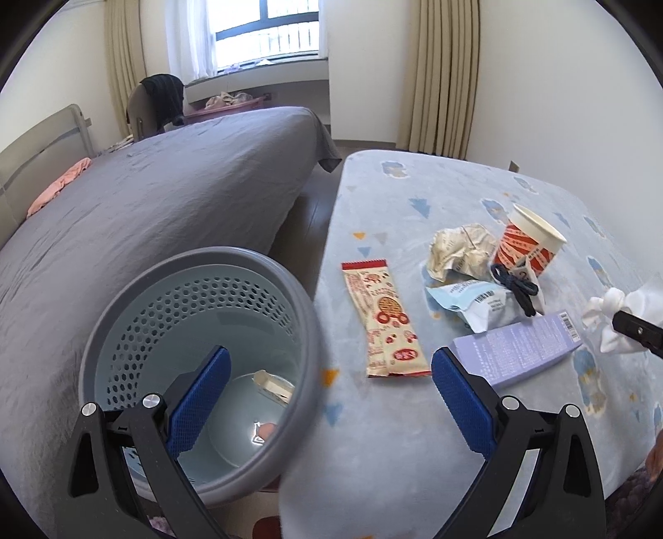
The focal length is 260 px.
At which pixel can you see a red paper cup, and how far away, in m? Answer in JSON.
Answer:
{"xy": [528, 249], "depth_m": 0.191}

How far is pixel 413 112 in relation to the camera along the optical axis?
57.13 inches

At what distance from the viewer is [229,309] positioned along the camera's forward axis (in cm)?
32.1

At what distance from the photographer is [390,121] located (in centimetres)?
163.7

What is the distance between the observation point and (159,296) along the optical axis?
0.27m

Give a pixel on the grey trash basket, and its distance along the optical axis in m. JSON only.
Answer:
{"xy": [124, 299], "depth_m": 0.229}

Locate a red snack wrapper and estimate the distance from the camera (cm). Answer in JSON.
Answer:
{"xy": [385, 319], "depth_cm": 19.5}

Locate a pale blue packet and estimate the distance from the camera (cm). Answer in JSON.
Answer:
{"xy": [477, 307], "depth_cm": 17.8}

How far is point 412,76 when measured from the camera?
126.7 cm

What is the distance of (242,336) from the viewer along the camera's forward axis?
1.169 ft

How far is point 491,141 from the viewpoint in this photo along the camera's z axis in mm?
1172

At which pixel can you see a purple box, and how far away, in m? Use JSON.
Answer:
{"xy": [518, 344], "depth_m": 0.158}

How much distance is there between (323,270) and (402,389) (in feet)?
0.47

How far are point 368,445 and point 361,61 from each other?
204.0cm

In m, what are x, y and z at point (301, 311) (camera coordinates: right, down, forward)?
(-0.025, 0.027, 0.201)

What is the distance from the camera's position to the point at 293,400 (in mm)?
150

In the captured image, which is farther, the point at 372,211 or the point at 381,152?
the point at 381,152

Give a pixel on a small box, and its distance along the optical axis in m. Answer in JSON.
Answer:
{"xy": [274, 384], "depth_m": 0.384}

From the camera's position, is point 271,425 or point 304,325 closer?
point 304,325

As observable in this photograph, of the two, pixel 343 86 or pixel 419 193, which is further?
pixel 343 86

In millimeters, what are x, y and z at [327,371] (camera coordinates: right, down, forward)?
(-4, 72, 187)

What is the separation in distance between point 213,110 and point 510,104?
7.101 ft

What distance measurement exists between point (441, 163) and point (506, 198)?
0.17 m
